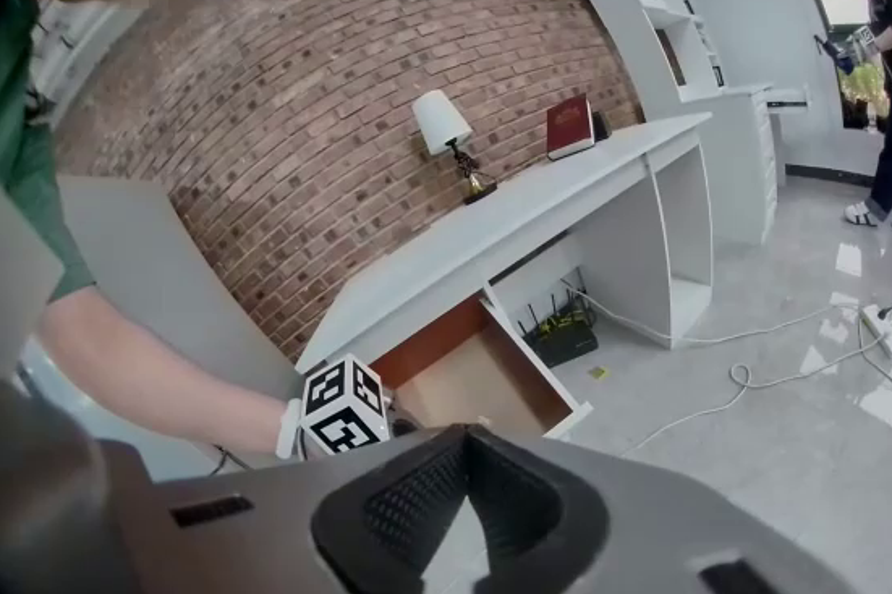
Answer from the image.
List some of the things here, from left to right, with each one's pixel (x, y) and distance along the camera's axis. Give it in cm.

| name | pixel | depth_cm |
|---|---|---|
| white table lamp | [442, 127] | 64.7 |
| red book | [570, 130] | 63.9 |

